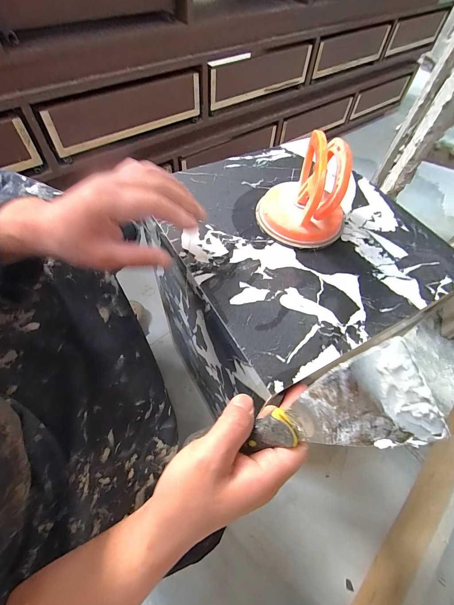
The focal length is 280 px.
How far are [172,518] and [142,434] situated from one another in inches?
12.18

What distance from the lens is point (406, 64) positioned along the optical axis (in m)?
1.432

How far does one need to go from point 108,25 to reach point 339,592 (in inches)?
52.89

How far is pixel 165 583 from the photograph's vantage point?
0.491 meters

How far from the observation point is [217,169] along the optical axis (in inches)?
17.83

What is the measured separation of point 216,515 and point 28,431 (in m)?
0.314

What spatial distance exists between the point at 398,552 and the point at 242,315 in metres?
0.476

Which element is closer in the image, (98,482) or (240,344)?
(240,344)

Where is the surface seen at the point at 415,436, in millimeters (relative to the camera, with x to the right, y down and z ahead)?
(121, 88, 164)

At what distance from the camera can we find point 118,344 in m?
0.436

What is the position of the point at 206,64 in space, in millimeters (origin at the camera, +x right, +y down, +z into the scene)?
(-60, -668, 910)

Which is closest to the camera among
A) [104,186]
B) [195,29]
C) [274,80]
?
[104,186]

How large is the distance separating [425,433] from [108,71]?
948 mm

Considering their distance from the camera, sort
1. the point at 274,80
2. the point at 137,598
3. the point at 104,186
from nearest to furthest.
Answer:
the point at 137,598, the point at 104,186, the point at 274,80

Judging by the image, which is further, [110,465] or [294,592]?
[294,592]

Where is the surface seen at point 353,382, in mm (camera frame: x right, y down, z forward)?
(82, 55, 171)

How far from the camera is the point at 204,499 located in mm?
162

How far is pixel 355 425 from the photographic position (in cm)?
17.7

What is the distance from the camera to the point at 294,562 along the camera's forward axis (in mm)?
508

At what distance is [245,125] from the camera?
1.129 metres

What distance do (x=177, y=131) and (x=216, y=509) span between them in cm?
110.2

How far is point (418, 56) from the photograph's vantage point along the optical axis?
4.897ft
